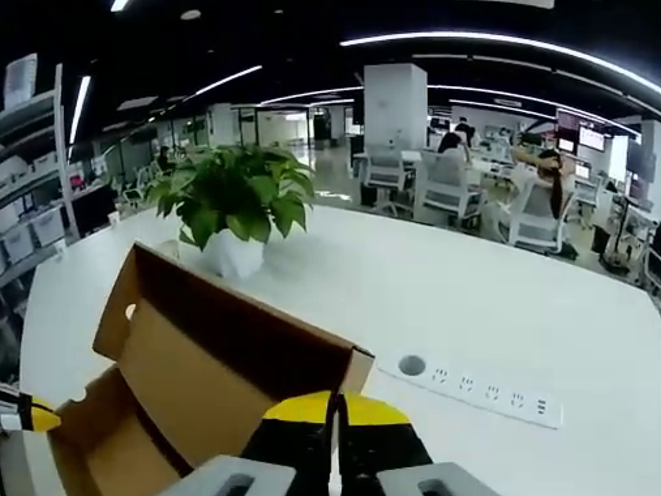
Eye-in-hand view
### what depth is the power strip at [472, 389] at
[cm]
30.9

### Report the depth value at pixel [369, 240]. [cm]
79.2

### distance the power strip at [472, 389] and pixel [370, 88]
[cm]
580.0

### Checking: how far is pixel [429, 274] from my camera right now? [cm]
60.1

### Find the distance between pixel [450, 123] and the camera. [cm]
534.8

